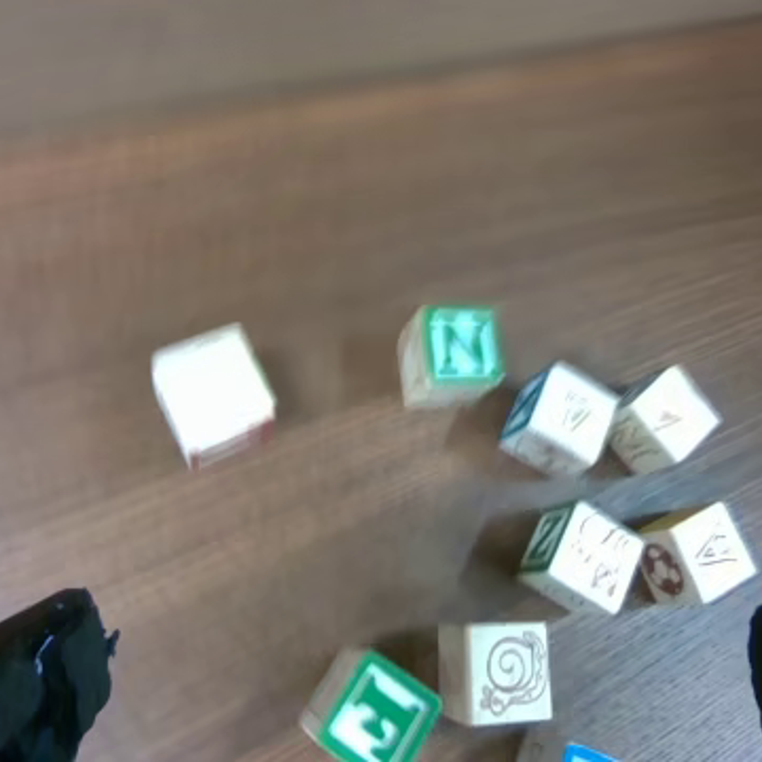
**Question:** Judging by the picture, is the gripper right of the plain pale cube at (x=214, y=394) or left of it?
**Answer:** Right

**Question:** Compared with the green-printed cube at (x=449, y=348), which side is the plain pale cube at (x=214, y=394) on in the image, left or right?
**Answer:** Left

